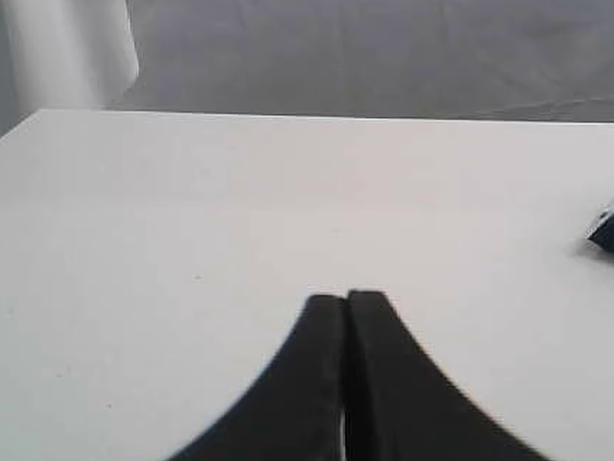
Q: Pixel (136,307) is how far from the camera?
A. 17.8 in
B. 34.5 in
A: A. 17.8 in
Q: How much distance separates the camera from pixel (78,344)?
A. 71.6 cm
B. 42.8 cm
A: B. 42.8 cm
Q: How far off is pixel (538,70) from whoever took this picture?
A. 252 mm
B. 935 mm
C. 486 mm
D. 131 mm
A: B. 935 mm
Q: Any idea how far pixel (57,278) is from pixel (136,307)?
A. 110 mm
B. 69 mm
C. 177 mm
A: B. 69 mm
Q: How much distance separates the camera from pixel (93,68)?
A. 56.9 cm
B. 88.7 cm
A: B. 88.7 cm
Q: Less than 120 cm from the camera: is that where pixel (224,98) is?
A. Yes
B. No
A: A. Yes
